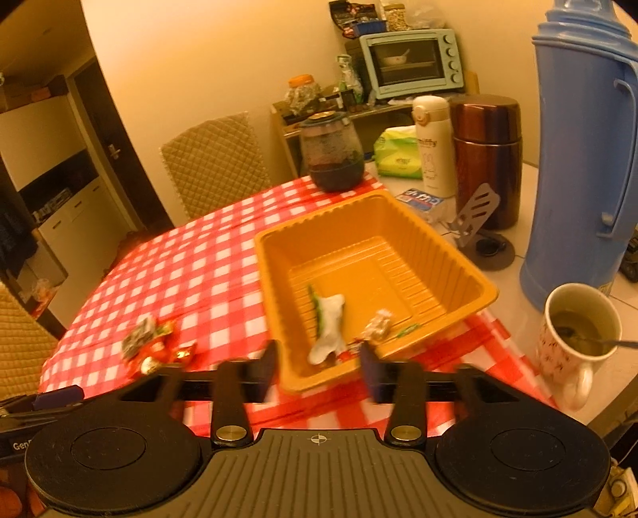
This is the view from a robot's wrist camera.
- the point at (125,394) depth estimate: 65 millimeters.
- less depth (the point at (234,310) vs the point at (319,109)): The point at (234,310).
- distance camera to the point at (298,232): 439 millimeters.
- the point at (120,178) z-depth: 2667 millimeters.
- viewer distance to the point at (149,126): 1194 millimeters.
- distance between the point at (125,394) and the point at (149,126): 1591 millimeters.
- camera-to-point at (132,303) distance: 524 millimeters.
